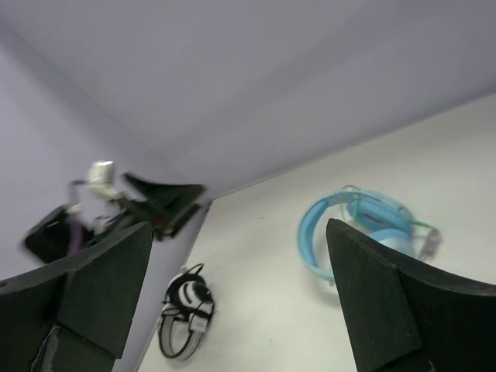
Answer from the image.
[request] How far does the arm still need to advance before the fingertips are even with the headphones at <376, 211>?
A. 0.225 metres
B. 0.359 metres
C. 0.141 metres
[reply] A.
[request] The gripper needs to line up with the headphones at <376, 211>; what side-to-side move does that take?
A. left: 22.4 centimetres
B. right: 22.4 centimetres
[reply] B.
